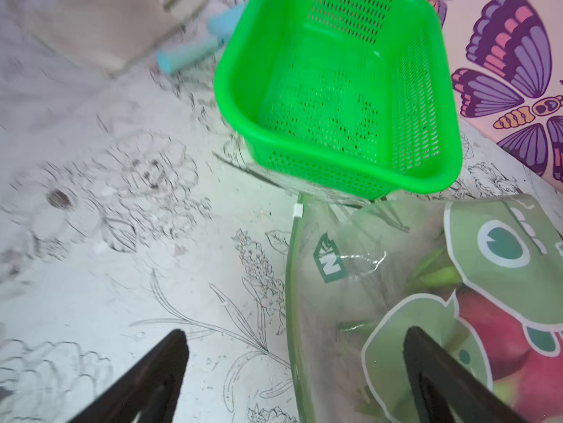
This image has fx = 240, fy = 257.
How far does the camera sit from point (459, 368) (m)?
The depth is 0.069 m.
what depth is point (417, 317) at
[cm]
Around 18.9 cm.
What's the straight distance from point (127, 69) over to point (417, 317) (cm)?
roughly 43.2 cm
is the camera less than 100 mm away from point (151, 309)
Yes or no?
no
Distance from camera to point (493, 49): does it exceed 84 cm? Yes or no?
no
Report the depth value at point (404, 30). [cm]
I'd estimate 38.6 cm.
